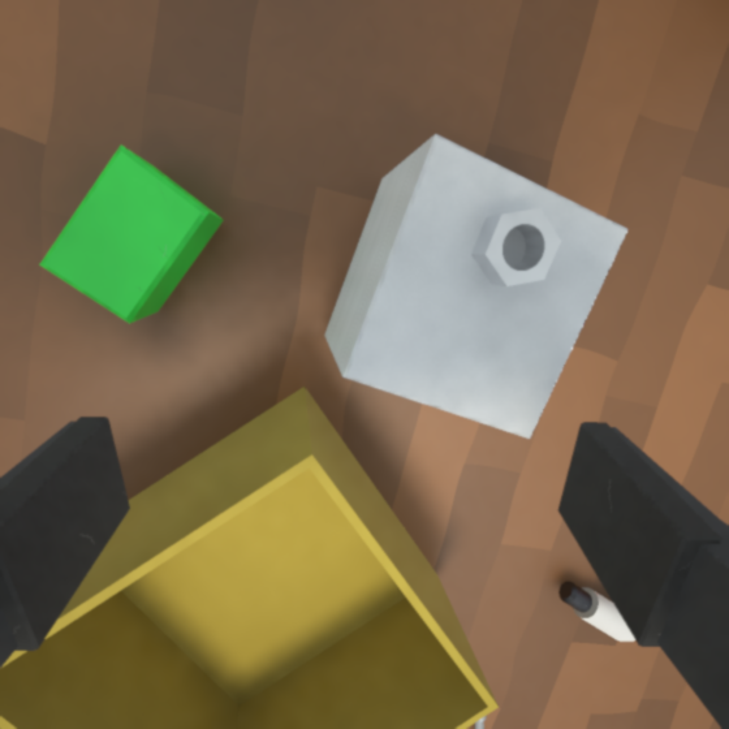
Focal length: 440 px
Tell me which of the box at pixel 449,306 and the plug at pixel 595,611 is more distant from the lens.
The plug is further away.
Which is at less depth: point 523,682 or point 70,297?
I'd say point 70,297.
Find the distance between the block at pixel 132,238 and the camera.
It's 123 millimeters away.
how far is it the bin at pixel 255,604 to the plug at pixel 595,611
About 156 millimeters apart.
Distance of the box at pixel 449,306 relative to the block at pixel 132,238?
Approximately 89 millimeters.
